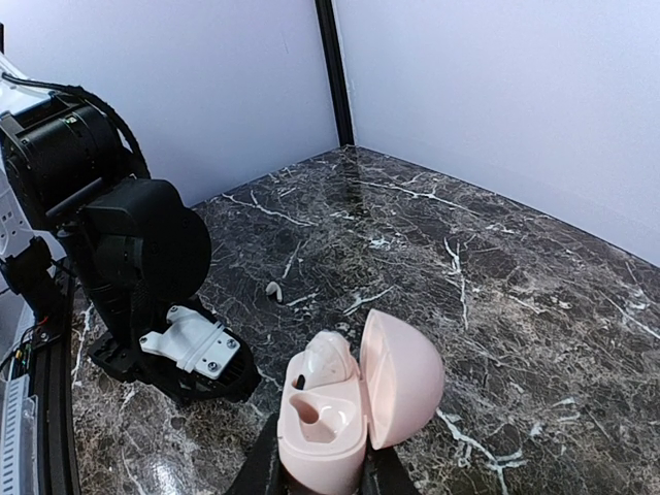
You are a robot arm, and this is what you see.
Where in 3D space is the white earbud, relative to the camera? Use the camera axes x right, y down, z forward and give the answer in centimetres.
(0.2, 3.0, 8.9)
The camera defines the axes x right, y down, z forward. What's the position of the lid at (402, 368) relative to it in centimetres?
(1.8, 2.6, 7.2)
